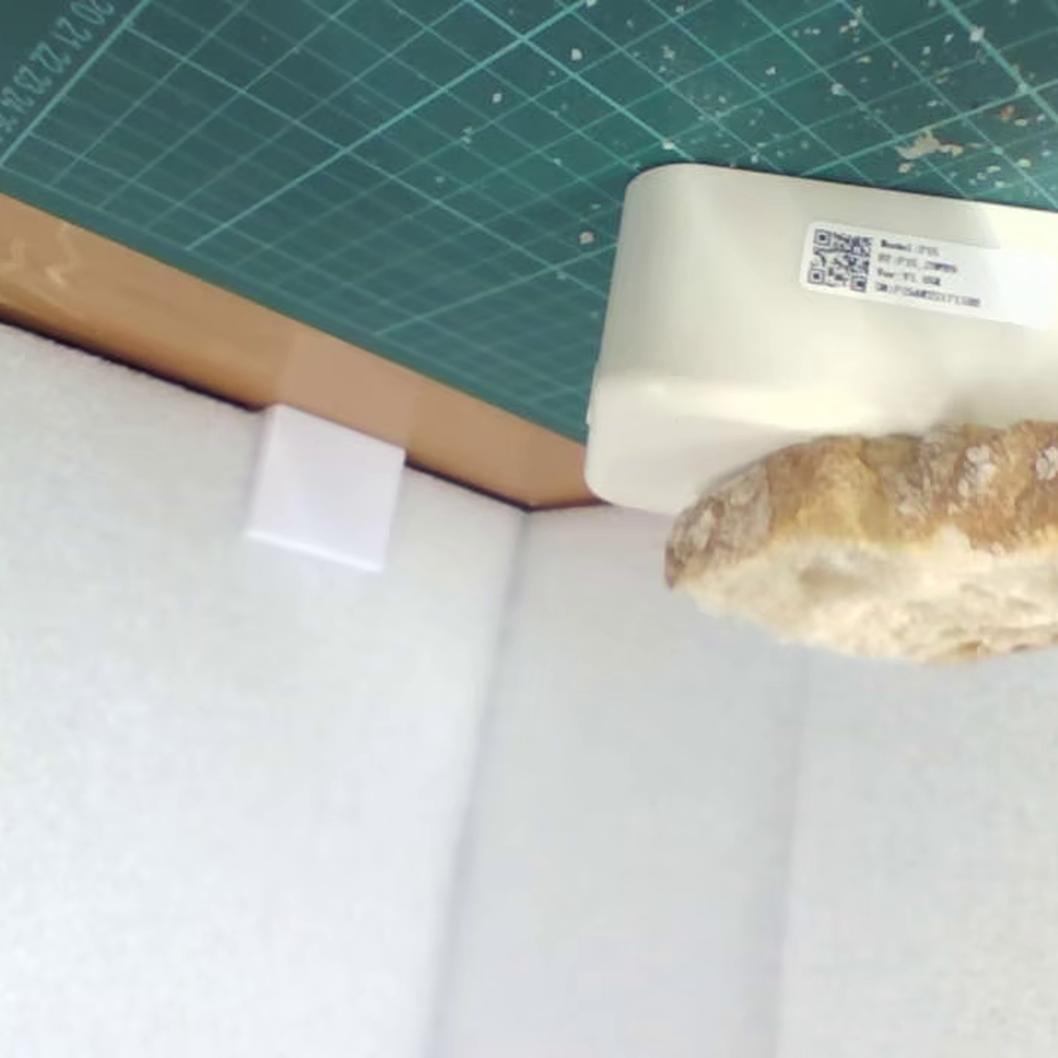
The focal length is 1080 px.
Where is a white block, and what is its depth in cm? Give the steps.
Position in the image: (325, 482)
Edges: (254, 470), (396, 505)
Size in pixels = √((396 - 254)² + (505 - 470)²) = 146 px
Physical size ≈ 8.1 cm
Distance = focal length · physical size / size in pixels = 1080 · 8.1 / 146 = 59.9 cm
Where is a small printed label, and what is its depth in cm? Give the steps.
Position in the image: (901, 269)
Edges: (804, 254), (1057, 293)
Size in pixels = √((1057 - 804)² + (293 - 254)²) = 256 px
Physical size ≈ 6.2 cm
Distance = focal length · physical size / size in pixels = 1080 · 6.2 / 256 = 26.2 cm
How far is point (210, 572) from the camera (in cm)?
54.7
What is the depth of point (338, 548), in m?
0.587
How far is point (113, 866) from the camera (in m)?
0.513
